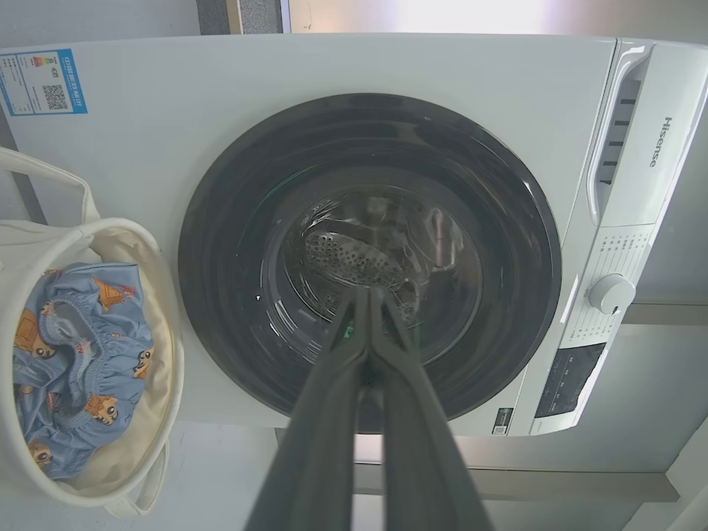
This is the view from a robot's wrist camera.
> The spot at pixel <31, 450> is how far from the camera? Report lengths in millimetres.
about 360 millimetres
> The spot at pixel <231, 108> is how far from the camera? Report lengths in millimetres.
about 407 millimetres
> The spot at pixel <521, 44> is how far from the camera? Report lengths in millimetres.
about 352 millimetres
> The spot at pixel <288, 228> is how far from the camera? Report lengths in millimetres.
about 488 millimetres
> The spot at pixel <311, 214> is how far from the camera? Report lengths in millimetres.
about 486 millimetres
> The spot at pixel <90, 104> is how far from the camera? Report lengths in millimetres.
about 420 millimetres
